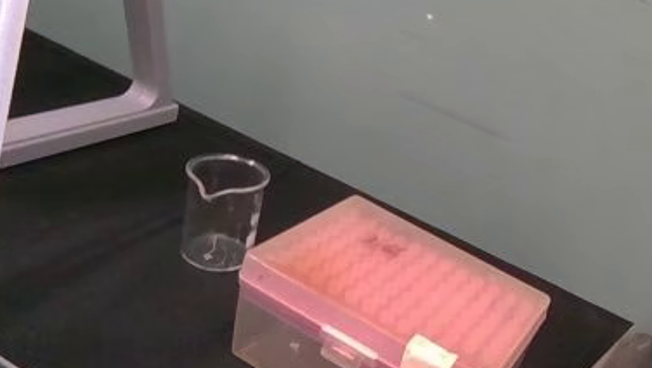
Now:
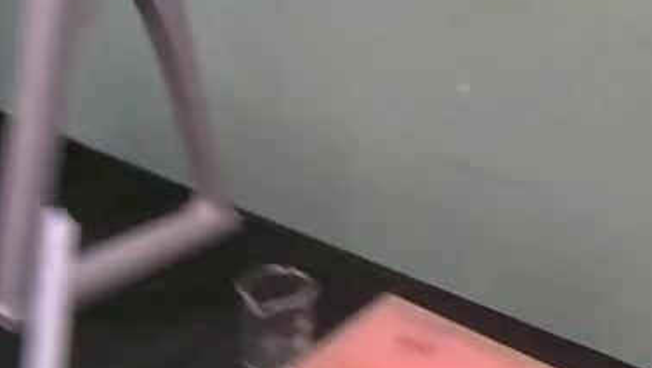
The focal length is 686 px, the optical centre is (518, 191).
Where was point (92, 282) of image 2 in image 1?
[6, 149]
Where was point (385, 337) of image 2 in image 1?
[351, 235]
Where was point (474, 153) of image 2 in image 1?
[432, 87]
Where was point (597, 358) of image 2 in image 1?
[558, 292]
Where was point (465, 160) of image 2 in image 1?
[422, 94]
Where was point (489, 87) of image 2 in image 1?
[457, 19]
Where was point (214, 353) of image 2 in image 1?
[146, 241]
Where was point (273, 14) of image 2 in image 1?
out of view
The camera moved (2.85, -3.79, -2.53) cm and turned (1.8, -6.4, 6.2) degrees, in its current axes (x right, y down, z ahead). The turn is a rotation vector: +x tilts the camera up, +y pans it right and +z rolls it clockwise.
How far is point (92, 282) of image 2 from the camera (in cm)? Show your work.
Match in image 1: (6, 149)
Lens distortion: too large to triangulate
Estimated depth ≈ 40.8 cm
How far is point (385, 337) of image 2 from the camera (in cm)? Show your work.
Match in image 1: (351, 235)
Lens distortion: small
Corrected for the turn = (351, 235) rotated by (-1.8, 6.4, -6.2) degrees = (437, 269)
Shift in y = 269 - 337 = -68 px
Pixels from centre = 269 - 191 = 78 px
Depth = (focal length · move down - pixels from centre · move ahead) / shift = (686 · (-3.79) - 78 · (-2.53)) / (-68) = (-2599.94 - (-197.34)) / (-68) = -2402.6 / (-68) = 35.3 cm
